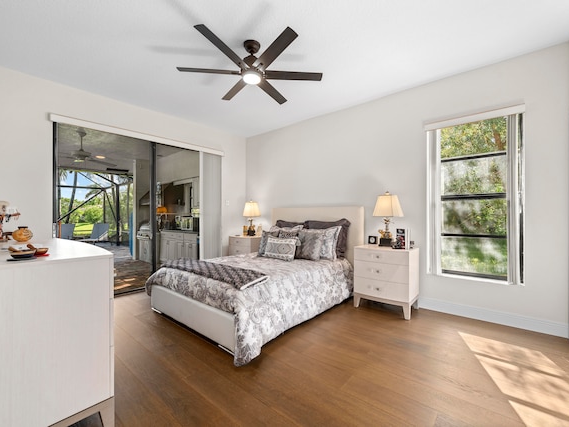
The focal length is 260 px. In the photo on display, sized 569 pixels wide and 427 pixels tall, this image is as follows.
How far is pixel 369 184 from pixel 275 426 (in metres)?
2.99

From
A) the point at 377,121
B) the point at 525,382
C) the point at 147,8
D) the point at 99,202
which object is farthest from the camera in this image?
the point at 99,202

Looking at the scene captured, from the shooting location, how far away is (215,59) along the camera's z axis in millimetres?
2735

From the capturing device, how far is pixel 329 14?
207 cm

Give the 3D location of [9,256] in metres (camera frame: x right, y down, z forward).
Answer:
(-1.43, 0.22, 1.42)

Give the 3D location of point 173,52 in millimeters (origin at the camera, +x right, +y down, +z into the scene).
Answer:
(-1081, -1579, 2614)

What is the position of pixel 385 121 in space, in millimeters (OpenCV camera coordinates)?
(1369, -1239, 3491)

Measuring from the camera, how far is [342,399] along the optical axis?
1.64 m

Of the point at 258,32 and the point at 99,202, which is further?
the point at 99,202

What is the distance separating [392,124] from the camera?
135 inches

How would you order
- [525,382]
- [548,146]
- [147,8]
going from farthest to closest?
[548,146] → [147,8] → [525,382]

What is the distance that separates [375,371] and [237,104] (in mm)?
3577

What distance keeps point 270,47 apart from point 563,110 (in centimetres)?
276

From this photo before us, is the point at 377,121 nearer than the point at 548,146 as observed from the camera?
No

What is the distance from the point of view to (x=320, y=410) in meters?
1.55

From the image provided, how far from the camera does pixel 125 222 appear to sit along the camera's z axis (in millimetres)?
4550

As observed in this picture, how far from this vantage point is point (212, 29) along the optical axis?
2283 millimetres

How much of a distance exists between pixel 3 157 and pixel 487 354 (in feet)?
16.6

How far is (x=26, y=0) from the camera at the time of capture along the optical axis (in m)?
2.00

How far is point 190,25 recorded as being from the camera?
7.38 ft

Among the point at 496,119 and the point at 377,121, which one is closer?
the point at 496,119

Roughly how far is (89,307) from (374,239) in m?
3.08

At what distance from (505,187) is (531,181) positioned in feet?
0.77
